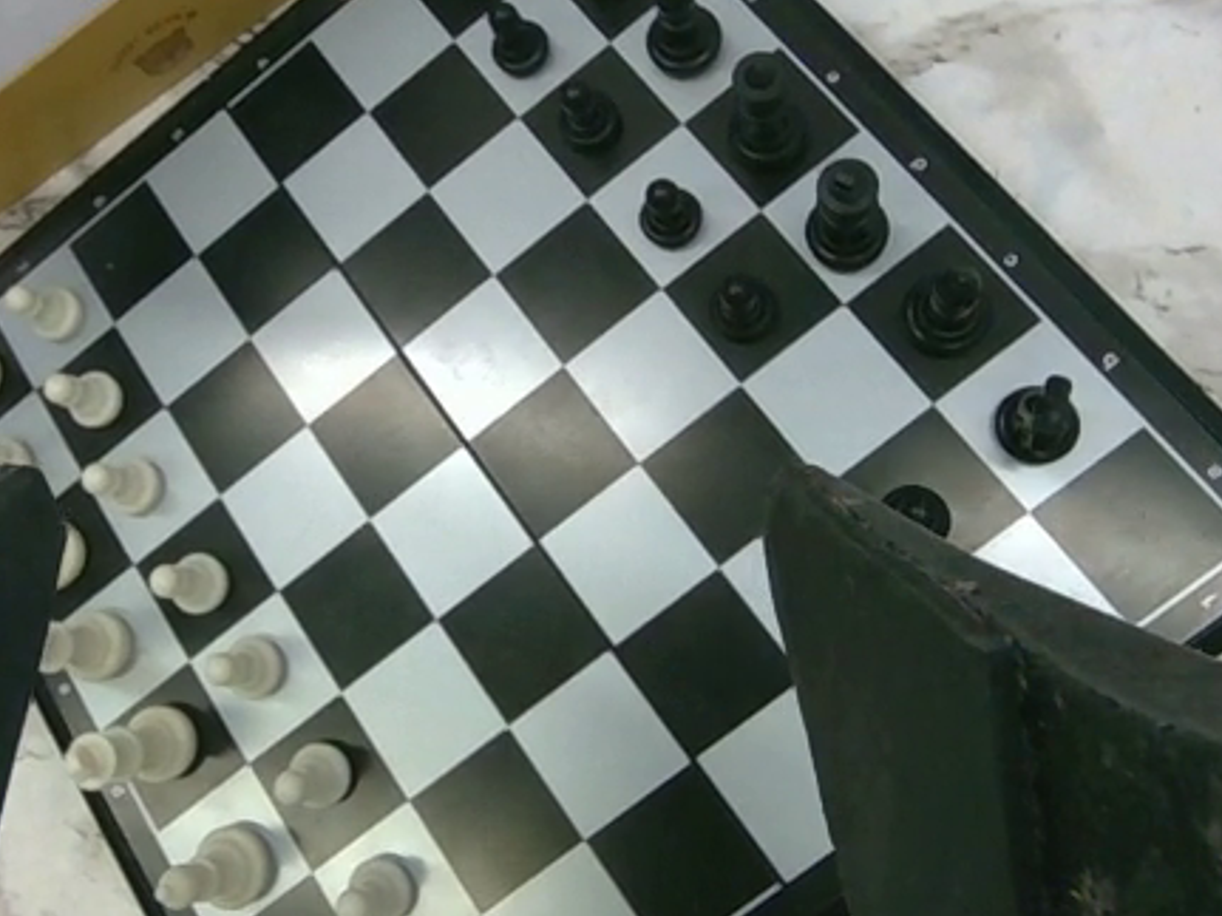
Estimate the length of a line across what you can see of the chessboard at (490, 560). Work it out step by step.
True span ≈ 28.3 cm
Endpoints: (126, 869), (968, 156)
Span in the image = √((968 − 126)² + (869 − 156)²) = 1103 px
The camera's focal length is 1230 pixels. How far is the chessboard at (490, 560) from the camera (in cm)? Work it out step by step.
Depth = focal length × true span / span in the image = 1230 × 28.3 / 1103 = 31.6 cm
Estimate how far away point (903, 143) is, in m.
0.304
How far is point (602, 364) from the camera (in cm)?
31.4
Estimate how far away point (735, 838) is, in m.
0.281
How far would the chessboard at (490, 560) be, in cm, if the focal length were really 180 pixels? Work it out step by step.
Depth = focal length × true span / span in the image = 180 × 28.3 / 1103 = 4.6 cm
